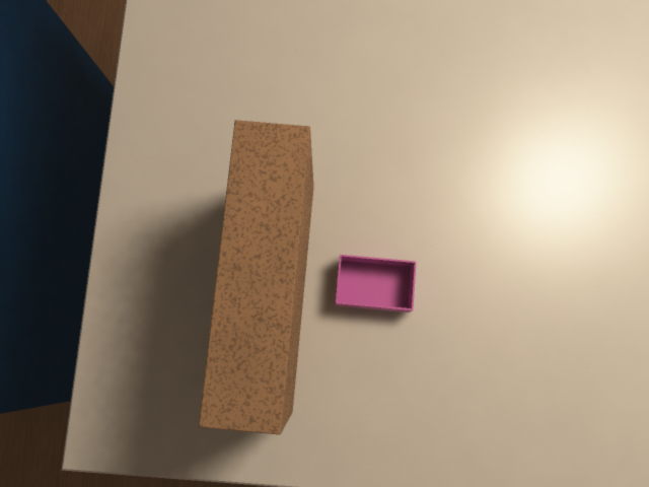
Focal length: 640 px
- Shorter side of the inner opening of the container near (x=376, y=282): 4.7 cm
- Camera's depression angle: 80 degrees
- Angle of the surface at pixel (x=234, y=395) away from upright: 90 degrees
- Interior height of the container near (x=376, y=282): 2.9 cm
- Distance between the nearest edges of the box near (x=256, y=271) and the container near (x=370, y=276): 3.4 cm
